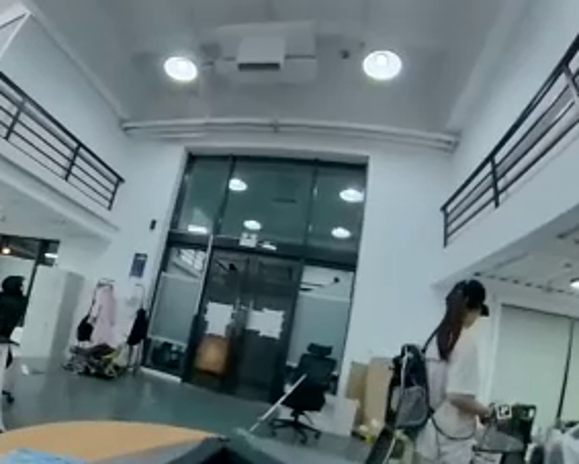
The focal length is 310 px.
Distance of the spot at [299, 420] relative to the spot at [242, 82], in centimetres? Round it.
About 483 centimetres.

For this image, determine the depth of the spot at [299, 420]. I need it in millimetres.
About 3208 millimetres.

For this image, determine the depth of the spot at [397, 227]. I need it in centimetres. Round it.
About 464 centimetres.

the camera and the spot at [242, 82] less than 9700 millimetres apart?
Yep.

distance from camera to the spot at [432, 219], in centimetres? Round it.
About 465 centimetres.

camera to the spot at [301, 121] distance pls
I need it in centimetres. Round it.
About 497 centimetres.

